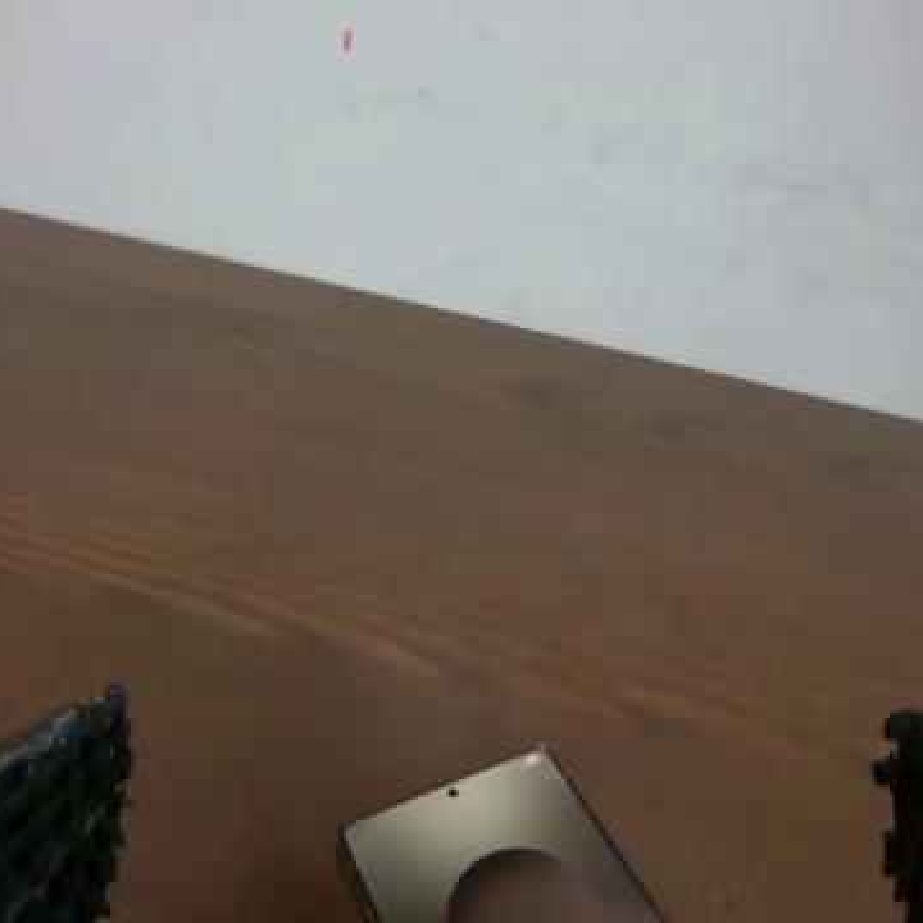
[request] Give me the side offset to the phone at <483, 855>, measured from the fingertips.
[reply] Left 13 mm
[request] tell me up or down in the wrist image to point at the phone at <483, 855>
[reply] Down
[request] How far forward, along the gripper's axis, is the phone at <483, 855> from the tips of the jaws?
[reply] 103 mm
